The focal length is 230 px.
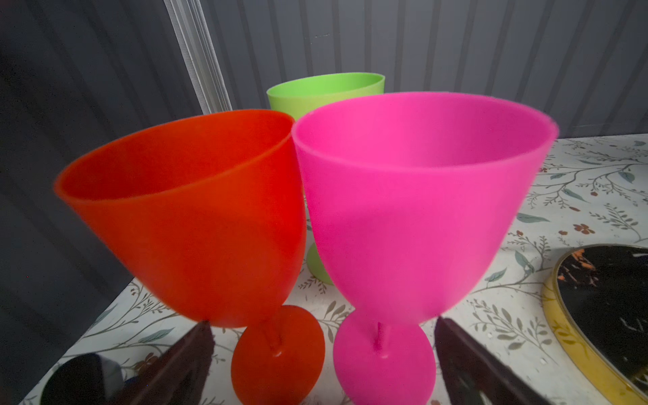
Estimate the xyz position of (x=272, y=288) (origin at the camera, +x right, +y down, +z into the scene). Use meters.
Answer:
(-0.020, 0.031, 0.088)

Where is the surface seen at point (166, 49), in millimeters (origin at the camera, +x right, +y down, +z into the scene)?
(-270, -245, 388)

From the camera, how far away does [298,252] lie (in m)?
0.098

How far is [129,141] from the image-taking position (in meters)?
0.101

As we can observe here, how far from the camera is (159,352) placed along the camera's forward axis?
0.194m

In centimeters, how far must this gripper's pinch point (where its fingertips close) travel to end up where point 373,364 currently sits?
9.7

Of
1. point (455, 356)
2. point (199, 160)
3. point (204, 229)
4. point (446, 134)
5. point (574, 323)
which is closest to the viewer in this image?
point (204, 229)

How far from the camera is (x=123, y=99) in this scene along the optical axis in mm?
315

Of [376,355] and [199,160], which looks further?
[376,355]

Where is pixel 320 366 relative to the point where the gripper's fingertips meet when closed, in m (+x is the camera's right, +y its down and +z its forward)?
(-0.002, 0.064, 0.077)

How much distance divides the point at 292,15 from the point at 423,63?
25.5 centimetres

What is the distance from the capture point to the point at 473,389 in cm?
7.7

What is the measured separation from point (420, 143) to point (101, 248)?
1.251ft

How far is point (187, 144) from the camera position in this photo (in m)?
0.119

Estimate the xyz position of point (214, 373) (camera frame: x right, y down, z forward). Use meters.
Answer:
(-0.086, 0.124, 0.177)

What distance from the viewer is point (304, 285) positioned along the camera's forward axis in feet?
0.758

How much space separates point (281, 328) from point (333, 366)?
53 millimetres

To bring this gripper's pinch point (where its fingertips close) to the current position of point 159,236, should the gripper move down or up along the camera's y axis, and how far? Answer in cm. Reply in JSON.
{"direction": "up", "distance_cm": 4.3}

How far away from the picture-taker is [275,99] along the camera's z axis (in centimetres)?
14.7

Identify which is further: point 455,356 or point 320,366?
point 320,366

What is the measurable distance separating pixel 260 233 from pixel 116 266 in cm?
35.4

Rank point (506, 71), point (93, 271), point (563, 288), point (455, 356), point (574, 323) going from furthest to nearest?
point (506, 71) > point (93, 271) > point (563, 288) > point (574, 323) > point (455, 356)

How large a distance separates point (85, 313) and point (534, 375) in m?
0.442

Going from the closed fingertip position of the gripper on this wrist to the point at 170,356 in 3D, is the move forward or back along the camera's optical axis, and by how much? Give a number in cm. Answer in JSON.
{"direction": "back", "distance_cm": 2.2}

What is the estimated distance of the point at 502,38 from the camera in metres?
0.389

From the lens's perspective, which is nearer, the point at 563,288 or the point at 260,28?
the point at 563,288

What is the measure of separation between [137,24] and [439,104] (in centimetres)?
45.6
